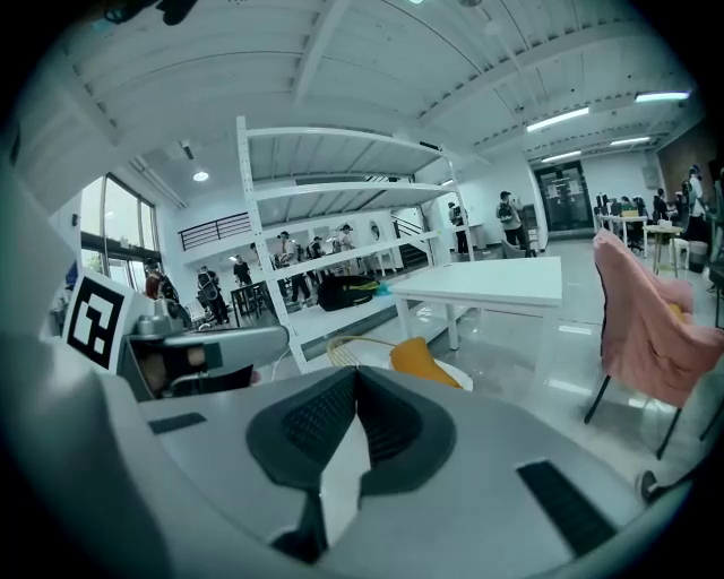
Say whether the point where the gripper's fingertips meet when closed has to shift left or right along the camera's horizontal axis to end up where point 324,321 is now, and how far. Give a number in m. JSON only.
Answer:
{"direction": "left", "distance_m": 0.222}

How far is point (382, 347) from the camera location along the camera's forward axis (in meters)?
1.449

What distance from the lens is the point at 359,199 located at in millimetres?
1402

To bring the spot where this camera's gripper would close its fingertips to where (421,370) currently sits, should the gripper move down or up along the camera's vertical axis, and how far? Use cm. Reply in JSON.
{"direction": "down", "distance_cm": 25.9}

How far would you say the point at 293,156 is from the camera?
3.603 feet

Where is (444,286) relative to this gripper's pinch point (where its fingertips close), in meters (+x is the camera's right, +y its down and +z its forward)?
(0.392, -0.043, 0.633)

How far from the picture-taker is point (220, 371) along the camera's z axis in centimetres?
9.8

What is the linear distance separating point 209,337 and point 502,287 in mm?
760

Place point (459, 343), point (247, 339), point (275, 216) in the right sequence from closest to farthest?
point (247, 339) < point (275, 216) < point (459, 343)

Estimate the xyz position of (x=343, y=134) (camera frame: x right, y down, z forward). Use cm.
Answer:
(-12.0, -106.1, 96.7)

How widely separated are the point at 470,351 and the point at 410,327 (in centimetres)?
74.1

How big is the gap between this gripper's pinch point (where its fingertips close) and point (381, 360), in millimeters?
1301

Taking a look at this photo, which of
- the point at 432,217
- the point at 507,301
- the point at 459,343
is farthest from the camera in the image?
the point at 432,217

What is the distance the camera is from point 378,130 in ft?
6.459

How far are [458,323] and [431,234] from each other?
1.064 m

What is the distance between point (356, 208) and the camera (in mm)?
1675

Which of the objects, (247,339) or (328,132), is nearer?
(247,339)

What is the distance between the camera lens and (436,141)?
2.447 meters

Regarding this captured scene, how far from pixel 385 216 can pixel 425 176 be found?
2494 mm

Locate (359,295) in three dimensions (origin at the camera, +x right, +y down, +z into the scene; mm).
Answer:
(-9, 78, 1186)

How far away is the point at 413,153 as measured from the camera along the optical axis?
4.739 ft

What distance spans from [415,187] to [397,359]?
134.7 cm

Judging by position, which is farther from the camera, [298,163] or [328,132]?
[298,163]

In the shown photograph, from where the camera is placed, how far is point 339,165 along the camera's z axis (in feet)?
4.768

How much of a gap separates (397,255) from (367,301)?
3.548 metres

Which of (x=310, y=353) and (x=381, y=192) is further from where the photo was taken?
(x=310, y=353)

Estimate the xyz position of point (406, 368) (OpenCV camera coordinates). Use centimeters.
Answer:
(17.9, 32.3, 60.7)
